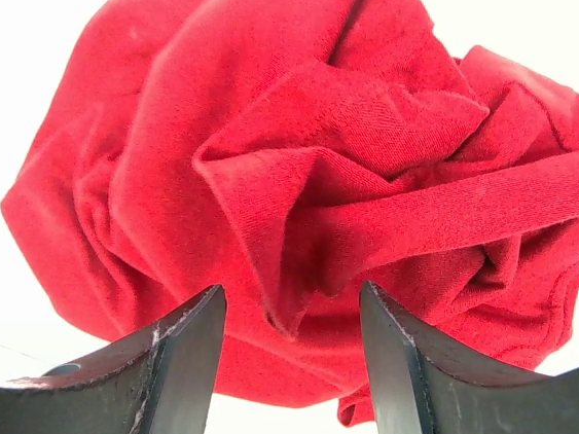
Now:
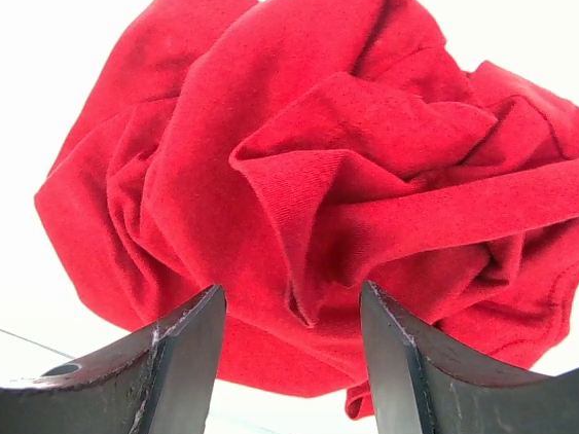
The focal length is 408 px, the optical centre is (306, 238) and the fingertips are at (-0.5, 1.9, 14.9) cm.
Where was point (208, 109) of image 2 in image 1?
[171, 106]
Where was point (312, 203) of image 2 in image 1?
[282, 207]
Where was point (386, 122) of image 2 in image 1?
[365, 116]
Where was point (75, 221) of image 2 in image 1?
[44, 228]
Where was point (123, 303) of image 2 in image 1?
[100, 314]
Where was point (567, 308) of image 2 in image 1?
[569, 310]
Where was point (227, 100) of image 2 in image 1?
[192, 95]
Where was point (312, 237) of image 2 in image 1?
[285, 244]
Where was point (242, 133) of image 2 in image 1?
[212, 130]
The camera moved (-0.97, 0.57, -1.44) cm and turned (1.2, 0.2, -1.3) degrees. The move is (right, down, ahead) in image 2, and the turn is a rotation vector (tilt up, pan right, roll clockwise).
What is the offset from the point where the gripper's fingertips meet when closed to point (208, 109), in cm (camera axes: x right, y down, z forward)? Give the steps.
Same point in image 1: (171, 106)
Lens distortion: small
With the camera's turn undone = (171, 106) rotated by (-1.2, -0.2, 1.3) degrees = (173, 112)
Parallax in x = 173 - 208 = -35 px
Pixels from centre = 173 - 306 = -133 px
Depth = (focal length · move right - pixels from centre · move ahead) / parallax = (408 · (-0.97) - (-133) · (-1.44)) / (-35) = (-395.76 - 191.52) / (-35) = -587.28 / (-35) = 16.8 cm
Right of the camera = (x - centre x) · depth / focal length = (208 - 306) · 16.8 / 408 = -4.0 cm
Down from the camera = (y - centre y) · depth / focal length = (109 - 238) · 16.8 / 408 = -5.3 cm
From the fingertips = (right, down, depth) - fingertips = (-4.0, -5.3, 16.8) - (-0.5, 1.9, 14.9) = (-3.5, -7.2, 1.9) cm
Is that point where the fingertips would close? no
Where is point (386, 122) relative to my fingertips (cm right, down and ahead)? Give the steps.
Same point in image 1: (365, 116)
Lens distortion: small
With the camera's turn undone = (365, 116) rotated by (-1.2, -0.2, 1.3) degrees = (366, 127)
Parallax in x = 366 - 386 = -20 px
Pixels from centre = 366 - 306 = 60 px
Depth = (focal length · move right - pixels from centre · move ahead) / parallax = (408 · (-0.97) - 60 · (-1.44)) / (-20) = (-395.76 - (-86.4)) / (-20) = -309.36 / (-20) = 15.5 cm
Right of the camera = (x - centre x) · depth / focal length = (386 - 306) · 15.5 / 408 = 3.0 cm
Down from the camera = (y - centre y) · depth / focal length = (122 - 238) · 15.5 / 408 = -4.4 cm
From the fingertips = (right, down, depth) - fingertips = (3.0, -4.4, 15.5) - (-0.5, 1.9, 14.9) = (3.5, -6.3, 0.6) cm
Is that point where the fingertips would close? no
